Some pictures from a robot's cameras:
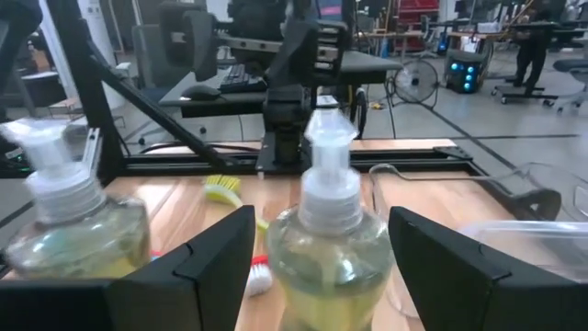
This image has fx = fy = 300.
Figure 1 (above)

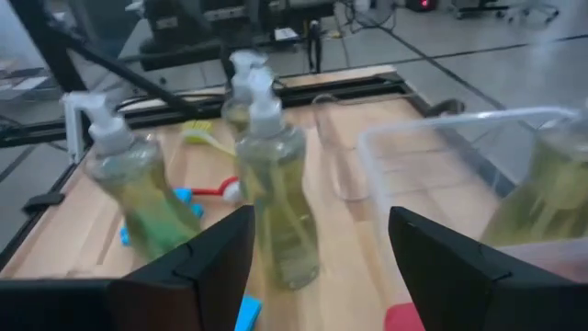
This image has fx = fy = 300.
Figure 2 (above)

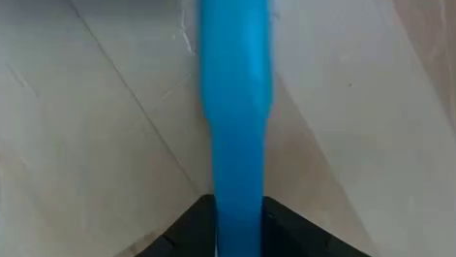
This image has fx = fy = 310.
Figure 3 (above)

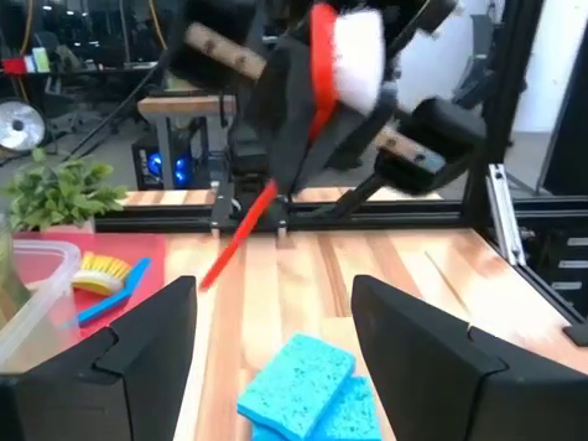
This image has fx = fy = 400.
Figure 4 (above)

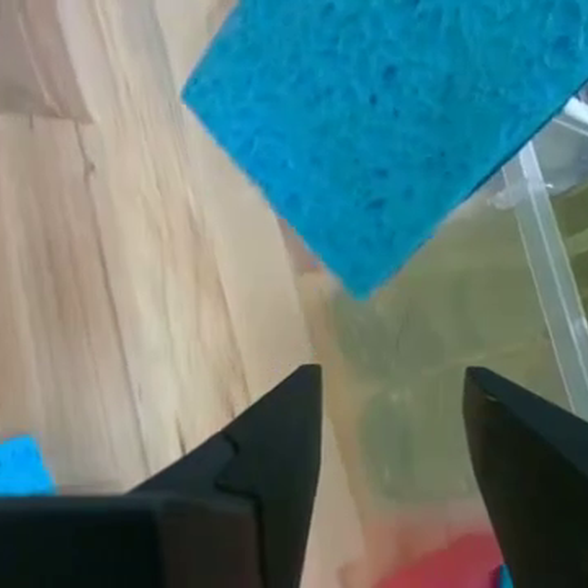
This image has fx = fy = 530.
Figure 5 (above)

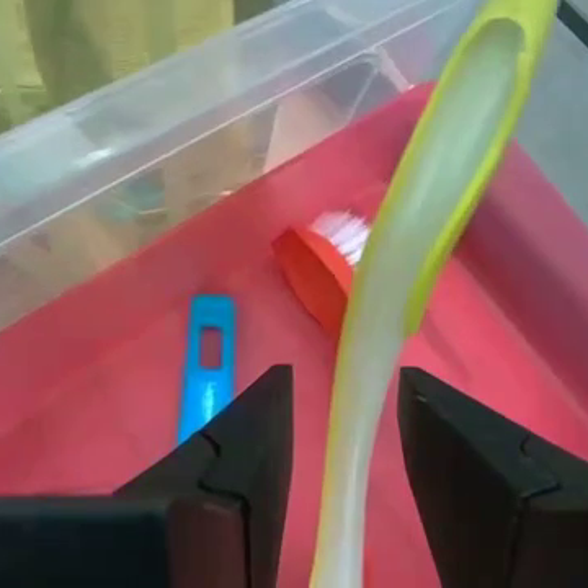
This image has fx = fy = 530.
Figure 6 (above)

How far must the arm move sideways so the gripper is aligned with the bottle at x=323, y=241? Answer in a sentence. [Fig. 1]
For the fingers to line up with the bottle at x=323, y=241, the hand should shift 0.3 cm right.
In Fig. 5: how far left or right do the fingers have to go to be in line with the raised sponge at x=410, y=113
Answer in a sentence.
In the left-right direction, the raised sponge at x=410, y=113 is displaced from the claw by 0.3 cm right.
